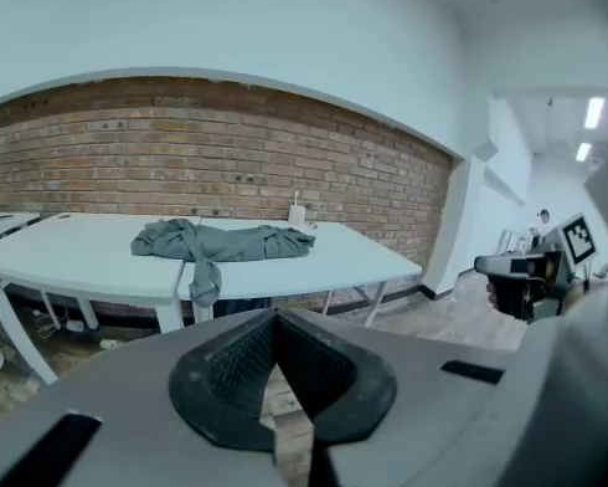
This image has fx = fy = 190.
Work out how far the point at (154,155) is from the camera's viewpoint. 0.634 m
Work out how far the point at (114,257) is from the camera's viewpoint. 0.363 m
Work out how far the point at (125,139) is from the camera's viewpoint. 0.541 m
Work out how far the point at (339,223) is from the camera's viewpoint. 1.179 m
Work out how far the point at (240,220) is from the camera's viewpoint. 0.902 m
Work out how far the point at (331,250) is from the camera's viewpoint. 0.732 m
